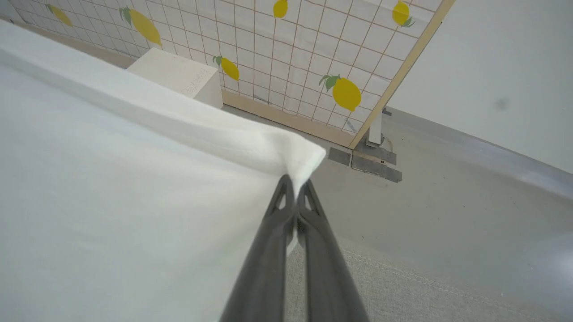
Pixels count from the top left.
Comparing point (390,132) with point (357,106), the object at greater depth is point (390,132).
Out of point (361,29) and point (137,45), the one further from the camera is point (137,45).
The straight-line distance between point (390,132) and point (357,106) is 279 millimetres.
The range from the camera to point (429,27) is 400 millimetres.
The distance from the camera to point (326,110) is 639 millimetres.
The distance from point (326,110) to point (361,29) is 234 millimetres.
